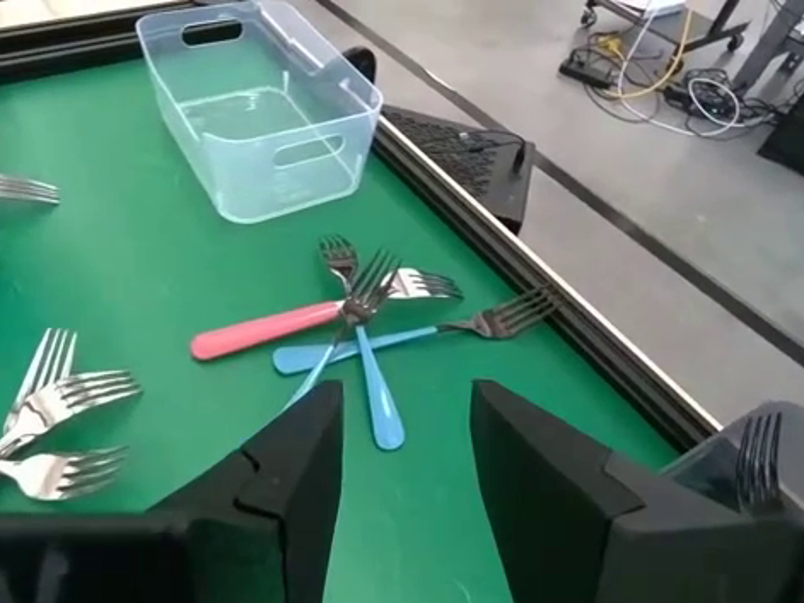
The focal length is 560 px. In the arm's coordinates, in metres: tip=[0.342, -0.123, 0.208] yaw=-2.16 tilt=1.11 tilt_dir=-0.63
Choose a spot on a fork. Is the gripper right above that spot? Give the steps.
Fork: at (497, 323)
Going straight down, the gripper lands: below the image
Error right in the image: about 0.106 m
Error up in the image: about 0.200 m
Image right, in the arm's axes = (cos(yaw), sin(yaw)) = (cos(-2.16), sin(-2.16)) = (-0.556, -0.831)
Image up, in the arm's axes = (-sin(yaw), cos(yaw)) = (0.831, -0.556)
Move = error right * image right + error up * image up = 0.106 * (-0.556, -0.831) + 0.200 * (0.831, -0.556) = (0.107, -0.199) m
Goal = tip + move = (0.342, -0.123) + (0.107, -0.199) = (0.449, -0.322) m
Length of the move = sqrt(0.107^2 + (-0.199)^2) = 0.226 m
Lined up (within 0.02 m)? 0.226 >= 0.02, so no
